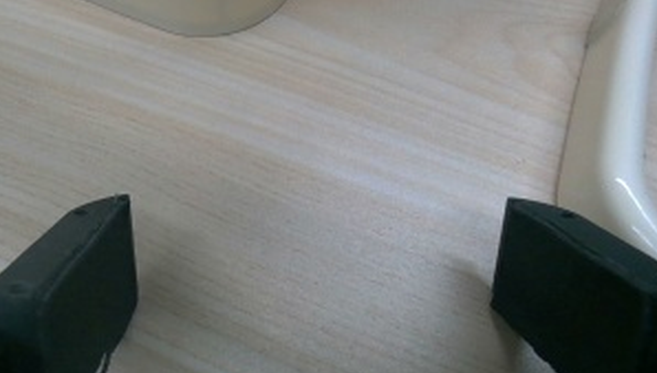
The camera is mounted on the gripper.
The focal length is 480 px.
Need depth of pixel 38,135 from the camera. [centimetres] The camera is 11.6 cm from pixel 38,135.
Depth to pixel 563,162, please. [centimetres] Maybe 12.7 cm.
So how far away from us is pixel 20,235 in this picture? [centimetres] 10.3 cm.
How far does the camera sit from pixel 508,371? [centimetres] 10.0 cm or so.
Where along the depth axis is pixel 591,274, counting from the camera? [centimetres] 7.2 cm from the camera.
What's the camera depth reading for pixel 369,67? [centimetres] The depth is 13.8 cm.
